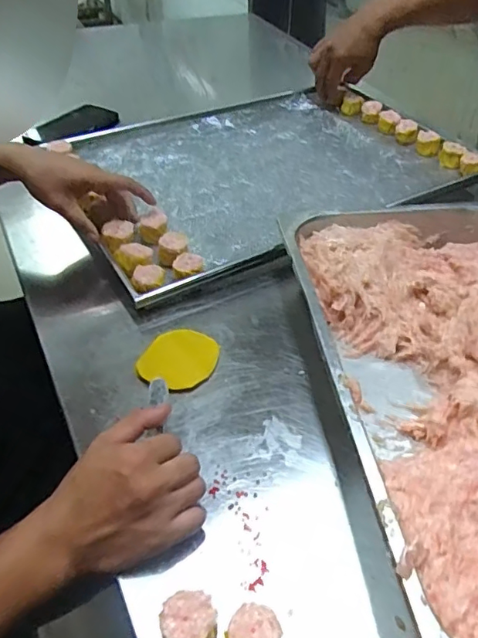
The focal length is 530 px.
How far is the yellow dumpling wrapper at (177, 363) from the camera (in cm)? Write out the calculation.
Edges: (136, 359), (218, 359)
True span ≈ 8.7 cm
Span in the image = 218 - 136 = 82 px
Distance from the camera = focal length · true span / span in the image = 530 · 8.7 / 82 = 56.2 cm
